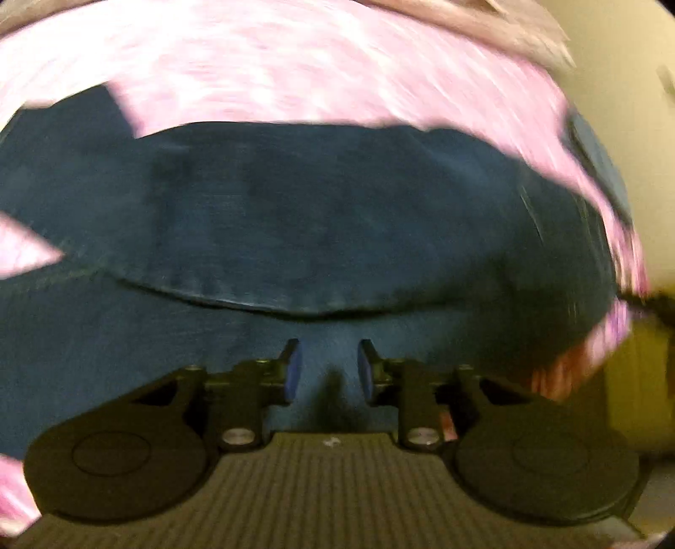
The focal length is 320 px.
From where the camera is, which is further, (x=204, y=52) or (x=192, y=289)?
(x=204, y=52)

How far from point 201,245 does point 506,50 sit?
2.897 feet

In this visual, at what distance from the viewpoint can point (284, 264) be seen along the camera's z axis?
213 millimetres

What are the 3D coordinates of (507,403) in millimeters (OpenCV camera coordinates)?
(50, 37, 73)

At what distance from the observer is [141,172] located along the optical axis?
212mm

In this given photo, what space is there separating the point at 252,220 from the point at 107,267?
11.2 cm

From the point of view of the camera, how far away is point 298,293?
0.201m

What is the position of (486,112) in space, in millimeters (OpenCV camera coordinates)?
(253, -258, 425)

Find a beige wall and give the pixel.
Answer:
(650,178)

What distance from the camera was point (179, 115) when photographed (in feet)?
0.815

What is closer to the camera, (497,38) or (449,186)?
(449,186)

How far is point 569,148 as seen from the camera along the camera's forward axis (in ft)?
1.718

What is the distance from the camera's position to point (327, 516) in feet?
0.133

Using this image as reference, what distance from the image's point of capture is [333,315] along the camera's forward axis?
0.204 m

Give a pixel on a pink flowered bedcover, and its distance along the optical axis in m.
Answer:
[295,72], 0.317 m

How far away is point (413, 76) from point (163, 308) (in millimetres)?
438

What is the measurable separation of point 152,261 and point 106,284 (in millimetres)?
39

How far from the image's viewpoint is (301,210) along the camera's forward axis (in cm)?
23.6

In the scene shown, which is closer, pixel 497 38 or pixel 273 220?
pixel 273 220
